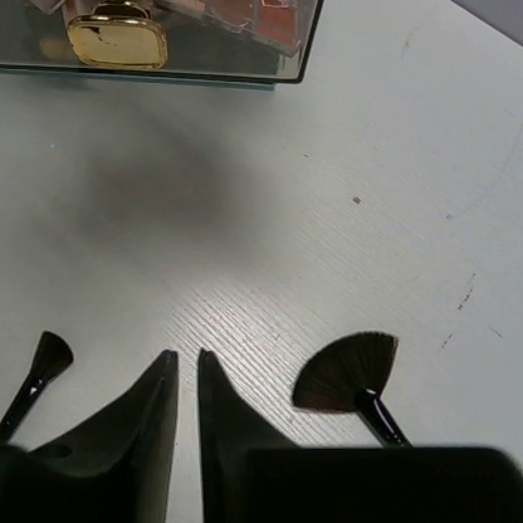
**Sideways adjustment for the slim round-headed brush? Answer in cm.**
left: 11.2 centimeters

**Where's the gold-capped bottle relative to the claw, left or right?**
left

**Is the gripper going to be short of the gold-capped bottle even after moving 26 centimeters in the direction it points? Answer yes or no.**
no

